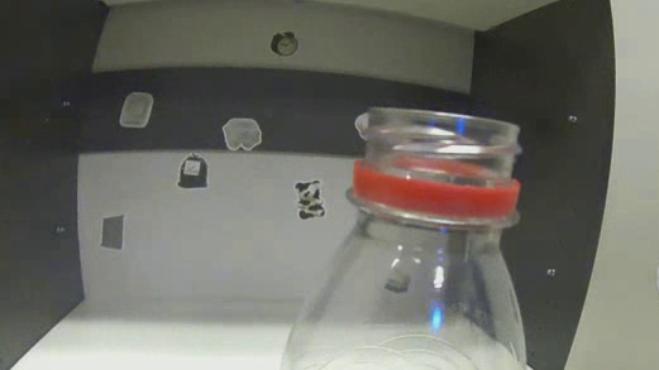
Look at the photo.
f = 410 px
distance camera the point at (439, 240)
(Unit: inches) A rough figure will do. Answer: about 3 in
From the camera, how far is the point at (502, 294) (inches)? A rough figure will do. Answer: about 3 in
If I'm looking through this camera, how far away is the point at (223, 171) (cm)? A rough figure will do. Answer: about 48 cm
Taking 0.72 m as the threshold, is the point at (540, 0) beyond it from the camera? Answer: no
